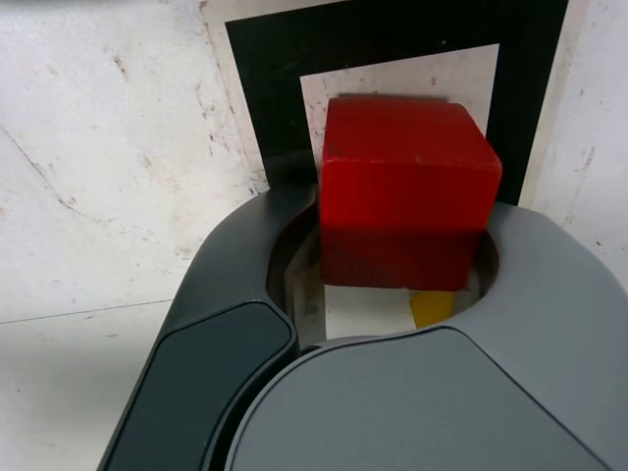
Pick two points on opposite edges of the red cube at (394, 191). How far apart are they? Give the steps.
Physical span: about 4.1 cm
Edges: (320, 188), (496, 197)
Apparent span = sqrt((496 - 320)^2 + (197 - 188)^2) = 176 px
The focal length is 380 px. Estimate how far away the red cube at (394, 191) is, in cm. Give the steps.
Depth = focal length * physical span / apparent span = 380 * 4.1 / 176 = 8.9 cm
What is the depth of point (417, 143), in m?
0.092
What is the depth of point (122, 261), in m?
0.164
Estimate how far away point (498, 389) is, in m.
0.055
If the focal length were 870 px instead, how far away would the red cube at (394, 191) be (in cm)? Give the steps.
Depth = focal length * physical span / apparent span = 870 * 4.1 / 176 = 20.3 cm
